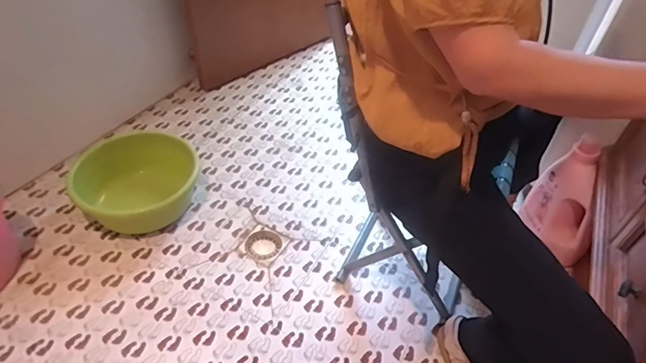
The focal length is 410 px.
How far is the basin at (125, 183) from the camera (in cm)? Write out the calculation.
Opposite edges: (67, 182), (196, 182)
True span ≈ 38.8 cm
Span in pixels = 196 − 67 = 129 px
Distance = focal length × true span / span in pixels = 410 × 38.8 / 129 = 123.3 cm
